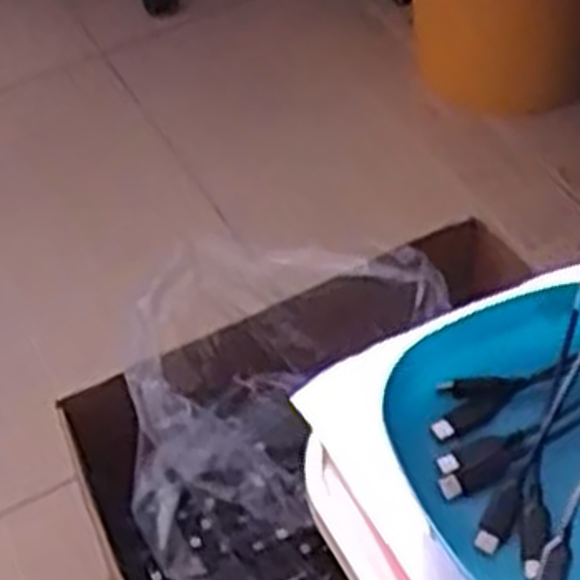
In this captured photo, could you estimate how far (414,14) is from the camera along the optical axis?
1447 millimetres

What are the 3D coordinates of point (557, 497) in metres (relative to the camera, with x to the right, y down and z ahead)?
(0.103, 0.080, 0.449)

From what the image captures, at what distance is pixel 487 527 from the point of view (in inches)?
17.60

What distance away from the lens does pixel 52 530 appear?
1036 mm

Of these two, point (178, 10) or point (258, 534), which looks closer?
point (258, 534)

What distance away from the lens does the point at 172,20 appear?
1.55m

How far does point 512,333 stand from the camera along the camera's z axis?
48.8cm

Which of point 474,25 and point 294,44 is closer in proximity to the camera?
point 474,25

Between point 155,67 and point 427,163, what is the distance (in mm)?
397

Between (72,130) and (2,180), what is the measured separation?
0.11 meters

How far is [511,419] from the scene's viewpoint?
0.48 metres

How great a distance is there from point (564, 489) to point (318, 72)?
3.654ft

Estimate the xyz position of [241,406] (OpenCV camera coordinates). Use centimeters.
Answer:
(-3.7, 8.8, 88.3)

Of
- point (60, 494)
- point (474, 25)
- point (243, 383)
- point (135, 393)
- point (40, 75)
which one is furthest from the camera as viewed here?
point (40, 75)

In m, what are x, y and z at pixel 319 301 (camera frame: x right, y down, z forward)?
(0.022, 0.008, 0.854)

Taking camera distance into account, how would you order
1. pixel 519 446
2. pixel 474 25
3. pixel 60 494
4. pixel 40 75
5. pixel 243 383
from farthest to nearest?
pixel 40 75 → pixel 474 25 → pixel 60 494 → pixel 243 383 → pixel 519 446

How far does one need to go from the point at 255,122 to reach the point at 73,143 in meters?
0.25

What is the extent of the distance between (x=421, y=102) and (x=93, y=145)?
0.44 metres

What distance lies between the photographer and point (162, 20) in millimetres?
1545

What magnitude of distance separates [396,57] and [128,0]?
375mm

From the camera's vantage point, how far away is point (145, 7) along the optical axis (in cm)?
155.7

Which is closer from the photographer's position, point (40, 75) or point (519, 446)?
point (519, 446)

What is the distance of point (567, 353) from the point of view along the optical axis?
48.3cm
